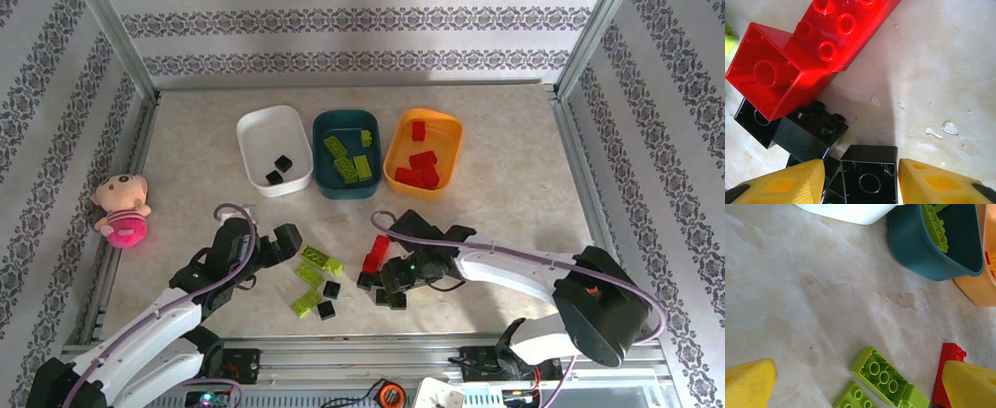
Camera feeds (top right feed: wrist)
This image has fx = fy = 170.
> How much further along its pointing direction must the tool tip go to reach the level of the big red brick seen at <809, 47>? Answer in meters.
Around 0.024 m.
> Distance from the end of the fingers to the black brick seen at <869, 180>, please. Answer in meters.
Around 0.013 m.
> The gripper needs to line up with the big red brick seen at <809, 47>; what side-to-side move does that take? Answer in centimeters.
Left by 2.8 cm.
